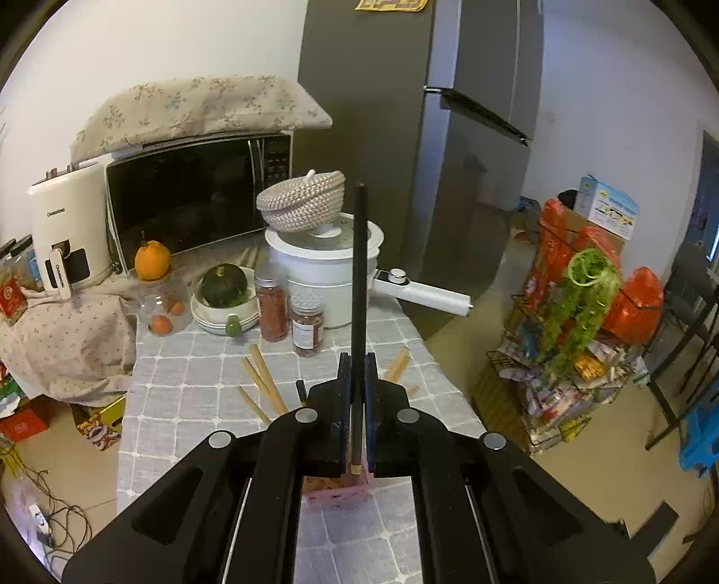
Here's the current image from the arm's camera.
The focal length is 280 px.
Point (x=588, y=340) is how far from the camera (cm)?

32.2 centimeters.

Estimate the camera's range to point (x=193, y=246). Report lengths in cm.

55.9 centimeters.

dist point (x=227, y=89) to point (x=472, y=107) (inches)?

22.7 inches.

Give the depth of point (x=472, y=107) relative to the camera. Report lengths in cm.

54.0 centimeters.

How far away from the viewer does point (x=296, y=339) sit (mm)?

484 millimeters.

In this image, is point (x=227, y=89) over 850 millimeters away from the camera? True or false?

False.

